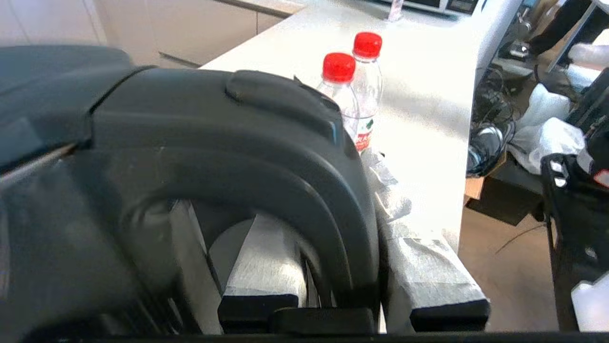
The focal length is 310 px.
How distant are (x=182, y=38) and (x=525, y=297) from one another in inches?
72.82

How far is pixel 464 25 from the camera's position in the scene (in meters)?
1.102

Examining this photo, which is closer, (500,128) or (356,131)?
(356,131)

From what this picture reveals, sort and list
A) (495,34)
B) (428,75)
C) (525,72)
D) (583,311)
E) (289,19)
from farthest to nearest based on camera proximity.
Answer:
(525,72), (495,34), (289,19), (428,75), (583,311)

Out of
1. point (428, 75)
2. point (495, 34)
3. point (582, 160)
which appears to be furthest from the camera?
point (495, 34)

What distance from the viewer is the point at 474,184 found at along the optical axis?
1.403m

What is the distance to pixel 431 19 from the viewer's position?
1.124 meters

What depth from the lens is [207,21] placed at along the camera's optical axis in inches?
51.97

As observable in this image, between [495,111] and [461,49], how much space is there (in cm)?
71.8

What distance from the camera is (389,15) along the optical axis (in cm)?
105.7

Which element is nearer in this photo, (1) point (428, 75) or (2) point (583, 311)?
(2) point (583, 311)

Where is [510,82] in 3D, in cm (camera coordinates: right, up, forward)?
(141.5, 63.6, 211.9)

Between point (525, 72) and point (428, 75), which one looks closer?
point (428, 75)

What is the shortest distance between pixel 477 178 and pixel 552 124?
366 millimetres

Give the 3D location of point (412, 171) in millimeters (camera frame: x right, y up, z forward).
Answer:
(180, 6, 520)

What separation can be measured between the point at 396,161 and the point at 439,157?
85 millimetres

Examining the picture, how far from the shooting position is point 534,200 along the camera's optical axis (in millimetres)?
1359

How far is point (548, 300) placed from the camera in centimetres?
122.9

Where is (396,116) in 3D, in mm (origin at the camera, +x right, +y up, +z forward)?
(189, 121, 640)

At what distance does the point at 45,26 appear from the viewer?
1.411 meters

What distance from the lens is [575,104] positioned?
4.660 feet

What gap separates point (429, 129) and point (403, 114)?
6.3 centimetres

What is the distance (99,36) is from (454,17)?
67.54 inches
